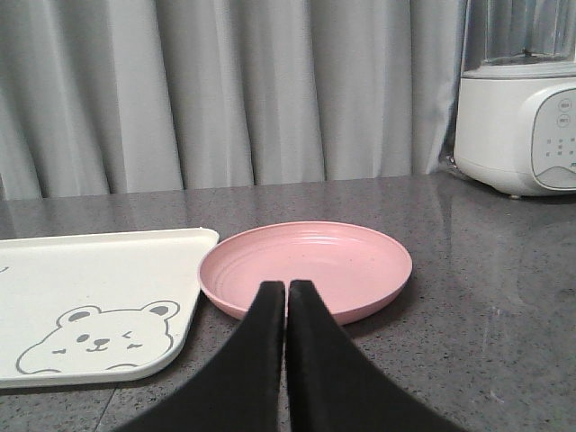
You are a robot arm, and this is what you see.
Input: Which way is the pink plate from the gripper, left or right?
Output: Right
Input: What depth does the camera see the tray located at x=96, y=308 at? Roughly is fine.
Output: About 40 cm
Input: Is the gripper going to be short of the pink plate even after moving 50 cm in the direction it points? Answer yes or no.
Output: No
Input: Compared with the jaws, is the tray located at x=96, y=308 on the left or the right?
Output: Left
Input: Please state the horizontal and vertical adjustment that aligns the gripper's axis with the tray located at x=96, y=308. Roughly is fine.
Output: 17 cm left, 16 cm down
